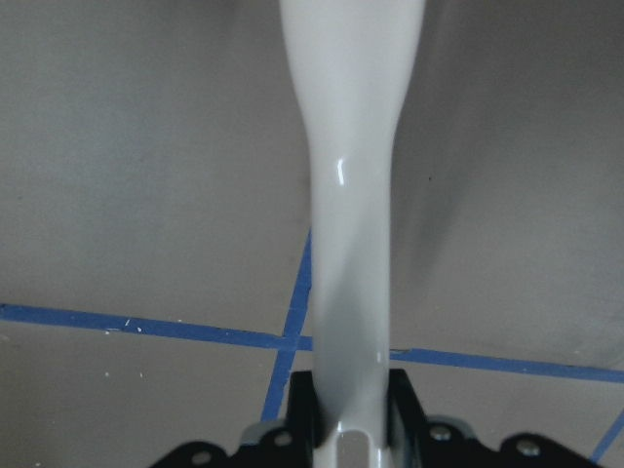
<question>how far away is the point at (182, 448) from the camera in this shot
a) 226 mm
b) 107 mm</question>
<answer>b</answer>
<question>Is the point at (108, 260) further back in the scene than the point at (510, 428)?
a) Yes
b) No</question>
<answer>b</answer>
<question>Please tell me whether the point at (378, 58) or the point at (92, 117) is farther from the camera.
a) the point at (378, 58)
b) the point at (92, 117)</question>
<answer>b</answer>
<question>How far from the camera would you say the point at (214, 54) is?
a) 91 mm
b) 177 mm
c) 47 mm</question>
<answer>b</answer>
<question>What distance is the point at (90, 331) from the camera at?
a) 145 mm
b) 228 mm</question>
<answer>b</answer>
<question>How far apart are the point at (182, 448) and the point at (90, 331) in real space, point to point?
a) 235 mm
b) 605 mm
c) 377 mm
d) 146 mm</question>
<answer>d</answer>
